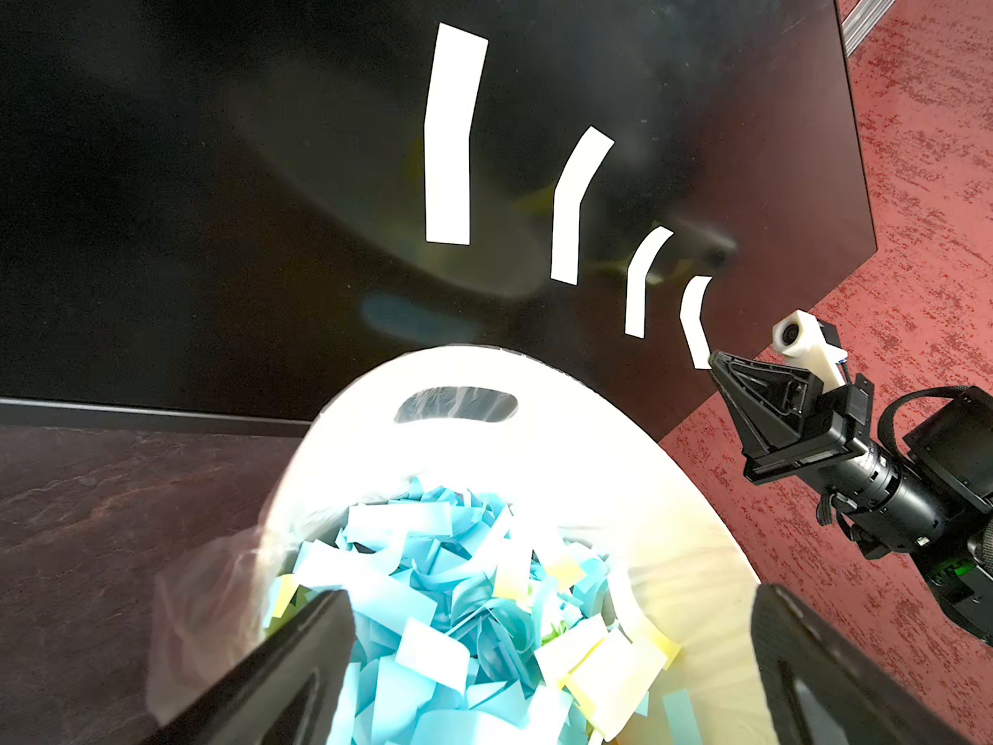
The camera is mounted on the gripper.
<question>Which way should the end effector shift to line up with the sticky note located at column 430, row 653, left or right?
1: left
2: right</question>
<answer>1</answer>
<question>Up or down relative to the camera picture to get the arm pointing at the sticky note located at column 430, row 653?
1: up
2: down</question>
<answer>2</answer>
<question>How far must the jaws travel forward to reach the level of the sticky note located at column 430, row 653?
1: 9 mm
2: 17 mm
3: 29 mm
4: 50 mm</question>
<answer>4</answer>
